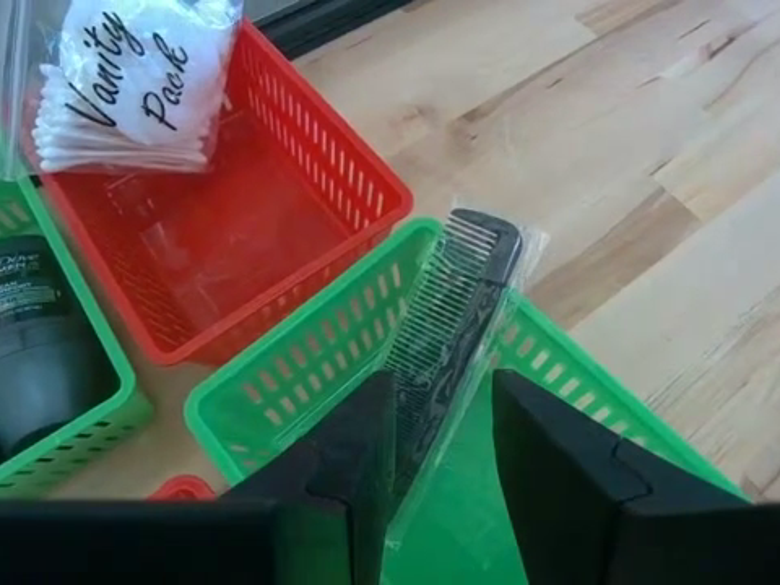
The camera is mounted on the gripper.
which way do i move the gripper sideways to get away from the red bin at (254, 212)?
right
In a straight line, is the green bin at (286, 382) within 0.04 m of where the gripper's fingertips are?
no
